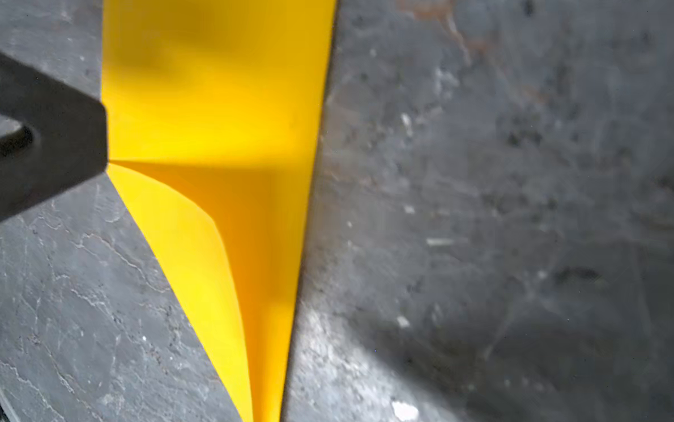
Q1. what depth is the spot at pixel column 628, row 53 at
Tell me briefly.
A1. The spot at pixel column 628, row 53 sits about 11.1cm away.

Q2. Which one is closer to the lens, the spot at pixel column 298, row 74 or the spot at pixel column 128, row 264, in this image? Tell me briefly.
A2. Looks like the spot at pixel column 298, row 74.

Q3. Does the spot at pixel column 193, row 288 appear deeper in the image than the spot at pixel column 541, row 336? (yes/no)
A3. yes

Q4. If you measured straight from the spot at pixel column 628, row 53 to the spot at pixel column 128, row 264 with a ruler, what would you get? Tell me briefly.
A4. About 18.7cm apart.

Q5. What's the distance to the spot at pixel column 412, row 119 from the camera position? Tell me briefly.
A5. I'd say 12.6cm.

